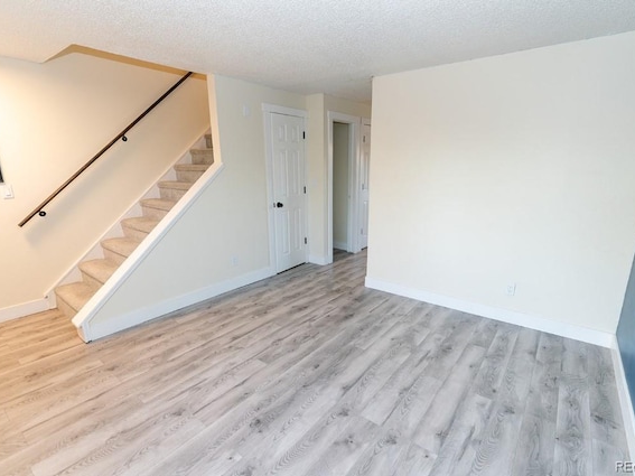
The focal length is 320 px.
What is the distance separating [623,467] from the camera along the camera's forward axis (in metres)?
1.53

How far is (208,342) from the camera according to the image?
277cm

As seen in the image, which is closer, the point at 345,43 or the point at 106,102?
the point at 345,43

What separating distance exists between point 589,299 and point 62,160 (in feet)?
16.8

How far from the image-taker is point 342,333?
2877 mm

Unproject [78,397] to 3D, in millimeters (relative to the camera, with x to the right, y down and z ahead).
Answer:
(-1560, 1042, 2134)

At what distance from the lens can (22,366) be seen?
97.6 inches

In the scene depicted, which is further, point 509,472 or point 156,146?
point 156,146

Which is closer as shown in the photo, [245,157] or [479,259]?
[479,259]

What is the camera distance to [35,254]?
3309 millimetres

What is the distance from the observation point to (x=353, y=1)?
1.84 m

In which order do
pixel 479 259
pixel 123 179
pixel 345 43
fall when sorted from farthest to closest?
pixel 123 179 → pixel 479 259 → pixel 345 43

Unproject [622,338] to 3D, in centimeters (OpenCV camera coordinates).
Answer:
(227, 75, 228)

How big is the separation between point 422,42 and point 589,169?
165 cm

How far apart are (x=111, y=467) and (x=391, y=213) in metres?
3.08

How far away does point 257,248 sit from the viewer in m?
4.17

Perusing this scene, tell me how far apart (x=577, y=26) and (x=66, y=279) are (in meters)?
5.05

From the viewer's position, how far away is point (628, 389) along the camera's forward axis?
1.88 metres

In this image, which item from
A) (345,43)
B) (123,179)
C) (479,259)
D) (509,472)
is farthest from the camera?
(123,179)

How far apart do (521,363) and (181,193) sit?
12.5ft

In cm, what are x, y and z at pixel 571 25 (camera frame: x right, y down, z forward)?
(172, -144, 208)

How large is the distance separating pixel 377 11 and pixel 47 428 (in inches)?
124

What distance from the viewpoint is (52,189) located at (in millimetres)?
3319
